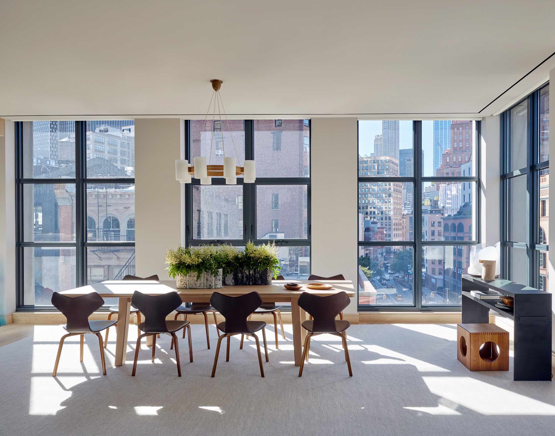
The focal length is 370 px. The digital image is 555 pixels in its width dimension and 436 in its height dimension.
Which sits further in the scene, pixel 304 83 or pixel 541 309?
pixel 304 83

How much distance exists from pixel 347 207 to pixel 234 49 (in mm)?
3087

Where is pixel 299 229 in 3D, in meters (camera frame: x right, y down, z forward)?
(0.35, 0.18, 5.94)

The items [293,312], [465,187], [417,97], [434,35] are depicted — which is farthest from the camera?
[465,187]

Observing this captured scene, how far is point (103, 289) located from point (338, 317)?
3297 millimetres

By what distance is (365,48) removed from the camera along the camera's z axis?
11.1 ft

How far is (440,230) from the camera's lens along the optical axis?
19.5ft

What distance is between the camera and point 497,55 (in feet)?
11.7

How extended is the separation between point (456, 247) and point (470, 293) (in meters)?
1.50

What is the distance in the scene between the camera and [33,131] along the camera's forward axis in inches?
241

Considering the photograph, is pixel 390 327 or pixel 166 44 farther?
pixel 390 327

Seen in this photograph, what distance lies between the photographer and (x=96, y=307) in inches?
143

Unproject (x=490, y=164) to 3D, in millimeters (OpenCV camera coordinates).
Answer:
(3223, -813, 5609)

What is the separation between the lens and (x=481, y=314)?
4637 millimetres

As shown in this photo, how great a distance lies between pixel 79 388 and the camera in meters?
3.41

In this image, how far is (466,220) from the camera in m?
5.89

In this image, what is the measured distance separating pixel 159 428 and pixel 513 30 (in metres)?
4.21

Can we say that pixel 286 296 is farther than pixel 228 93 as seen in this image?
No

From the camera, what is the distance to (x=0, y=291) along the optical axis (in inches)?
229

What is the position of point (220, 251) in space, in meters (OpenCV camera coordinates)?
(-0.64, 0.37, 4.17)

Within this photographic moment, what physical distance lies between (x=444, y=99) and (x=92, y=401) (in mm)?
5135

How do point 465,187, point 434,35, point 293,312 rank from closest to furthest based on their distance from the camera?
point 434,35 → point 293,312 → point 465,187

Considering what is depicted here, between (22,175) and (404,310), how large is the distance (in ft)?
21.5
